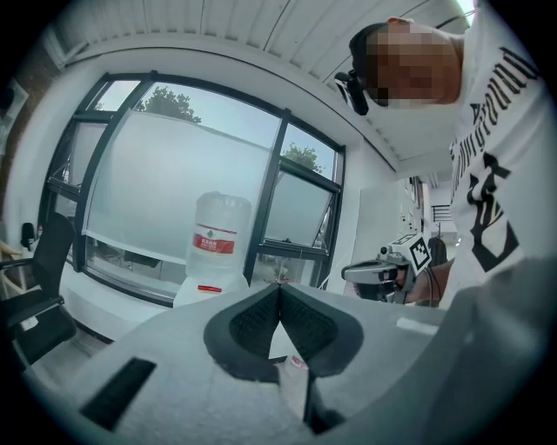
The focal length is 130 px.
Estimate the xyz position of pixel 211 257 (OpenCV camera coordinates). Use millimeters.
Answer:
(-284, 161, 512)

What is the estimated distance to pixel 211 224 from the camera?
20.46 inches

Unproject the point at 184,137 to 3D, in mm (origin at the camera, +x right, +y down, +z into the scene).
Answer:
(-863, -761, 939)

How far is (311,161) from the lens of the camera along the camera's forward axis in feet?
5.10

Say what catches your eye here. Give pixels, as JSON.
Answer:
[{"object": "big water jug", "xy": [219, 237]}]

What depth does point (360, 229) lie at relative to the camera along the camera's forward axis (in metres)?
1.23

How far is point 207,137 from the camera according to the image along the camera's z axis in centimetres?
102.4

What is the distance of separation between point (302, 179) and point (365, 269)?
4.346 ft

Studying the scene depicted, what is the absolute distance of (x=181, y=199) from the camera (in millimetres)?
950

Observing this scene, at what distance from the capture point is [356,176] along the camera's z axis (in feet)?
4.67

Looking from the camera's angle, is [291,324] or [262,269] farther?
[262,269]

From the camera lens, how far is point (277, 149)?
1.21 meters

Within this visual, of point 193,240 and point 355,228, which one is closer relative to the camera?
point 193,240

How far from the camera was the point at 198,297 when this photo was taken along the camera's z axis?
474mm

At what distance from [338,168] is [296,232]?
1080 millimetres

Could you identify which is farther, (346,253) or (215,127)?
(346,253)

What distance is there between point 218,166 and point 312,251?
126.9 centimetres

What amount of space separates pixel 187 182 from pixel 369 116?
2.30m
